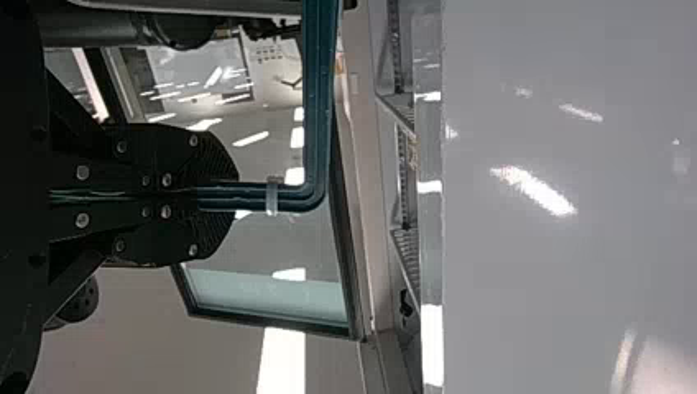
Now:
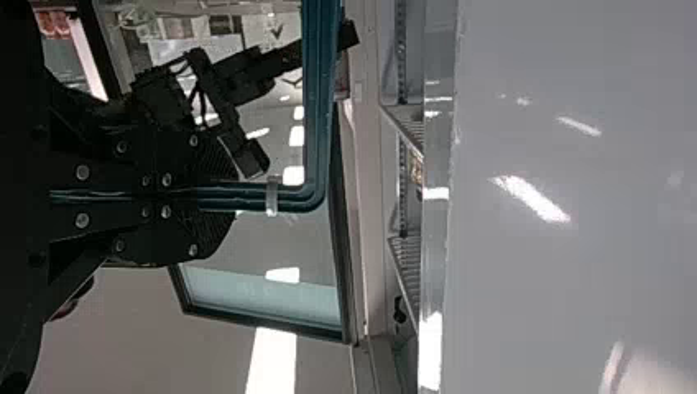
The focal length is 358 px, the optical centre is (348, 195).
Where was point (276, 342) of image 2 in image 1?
[285, 341]
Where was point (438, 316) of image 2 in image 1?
[438, 310]
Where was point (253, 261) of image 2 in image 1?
[259, 262]
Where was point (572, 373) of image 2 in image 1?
[582, 362]
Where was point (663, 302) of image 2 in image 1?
[676, 284]
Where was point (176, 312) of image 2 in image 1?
[183, 315]
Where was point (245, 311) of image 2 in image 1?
[252, 311]
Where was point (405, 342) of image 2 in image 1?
[412, 335]
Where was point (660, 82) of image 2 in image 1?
[665, 45]
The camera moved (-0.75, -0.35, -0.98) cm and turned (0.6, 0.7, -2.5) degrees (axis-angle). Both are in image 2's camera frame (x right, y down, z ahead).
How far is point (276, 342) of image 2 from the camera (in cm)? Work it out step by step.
Match in image 1: (285, 341)
Lens distortion: small
Corrected for the turn = (285, 341) rotated by (-0.6, -0.7, 2.5) degrees = (274, 343)
Parallax in x = 274 − 276 = -2 px, too small to triangulate
Estimated depth ≈ 136.9 cm
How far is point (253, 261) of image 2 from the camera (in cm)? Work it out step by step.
Match in image 1: (259, 262)
Lens distortion: small
Corrected for the turn = (259, 262) rotated by (-0.6, -0.7, 2.5) degrees = (251, 262)
Parallax in x = 251 − 253 = -2 px, too small to triangulate
Estimated depth ≈ 93.4 cm
